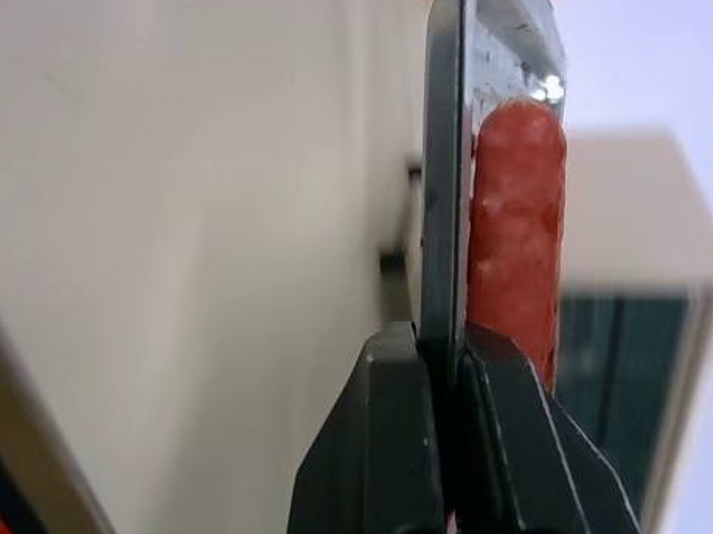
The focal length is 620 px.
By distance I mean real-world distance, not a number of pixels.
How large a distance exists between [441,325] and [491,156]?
0.113 feet

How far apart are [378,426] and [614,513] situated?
0.083 feet

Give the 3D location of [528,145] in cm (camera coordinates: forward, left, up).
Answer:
(9.9, -2.8, 2.0)

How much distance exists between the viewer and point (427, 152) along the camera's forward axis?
0.079 m

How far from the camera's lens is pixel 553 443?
63mm

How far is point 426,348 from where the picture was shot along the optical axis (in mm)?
79

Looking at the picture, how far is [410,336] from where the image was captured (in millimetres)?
82

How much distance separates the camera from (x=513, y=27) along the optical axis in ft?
0.443

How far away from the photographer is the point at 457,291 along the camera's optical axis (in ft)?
0.259

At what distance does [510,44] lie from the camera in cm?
13.9

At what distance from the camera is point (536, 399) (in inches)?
2.66

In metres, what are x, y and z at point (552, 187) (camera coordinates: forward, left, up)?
(0.101, -0.032, 0.013)

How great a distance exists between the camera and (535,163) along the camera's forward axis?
9.9 cm

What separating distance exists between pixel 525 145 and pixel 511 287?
23 millimetres

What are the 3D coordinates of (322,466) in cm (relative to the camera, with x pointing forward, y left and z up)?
(6.6, 0.4, -2.2)
